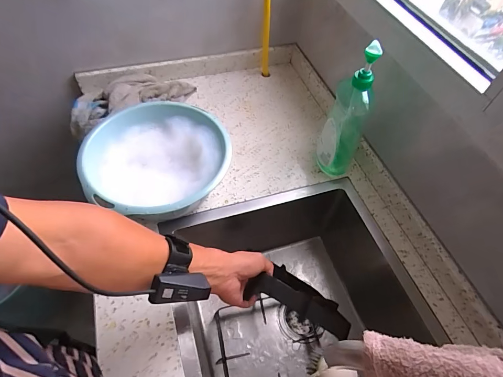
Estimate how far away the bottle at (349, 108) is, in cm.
62.6
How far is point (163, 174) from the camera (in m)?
0.570
